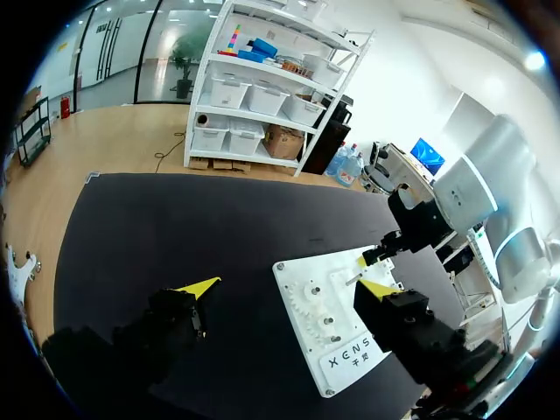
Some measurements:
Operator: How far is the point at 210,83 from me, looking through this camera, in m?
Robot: 1.116 meters
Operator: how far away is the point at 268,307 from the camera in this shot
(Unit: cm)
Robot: 25.0 centimeters
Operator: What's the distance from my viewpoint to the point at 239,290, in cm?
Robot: 24.9 centimeters
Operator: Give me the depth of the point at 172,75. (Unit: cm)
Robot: 159.4 centimeters
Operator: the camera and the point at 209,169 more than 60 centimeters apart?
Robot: Yes
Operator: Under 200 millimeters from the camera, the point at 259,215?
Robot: No
